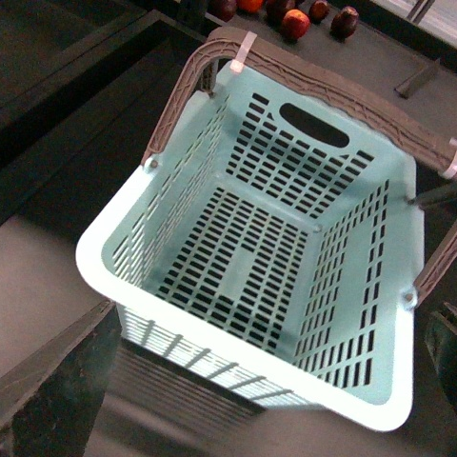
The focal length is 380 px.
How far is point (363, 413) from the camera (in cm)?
27.7
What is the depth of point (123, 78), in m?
0.681
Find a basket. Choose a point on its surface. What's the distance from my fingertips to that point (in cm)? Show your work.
Where the fingertips would meet: at (270, 312), depth ~ 10.2 cm
Basket: at (104, 258), depth ~ 29.1 cm
Forward = object depth - fingertip depth = 29.1 - 10.2 = 18.9 cm
Right of the fingertips ~ -11.1 cm
Down from the fingertips ~ -0.1 cm
Straight-line distance = sqrt(forward**2 + right**2 + down**2) = sqrt(18.9**2 + (-11.1)**2 + (-0.1)**2) = 21.9 cm
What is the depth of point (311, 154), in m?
0.553
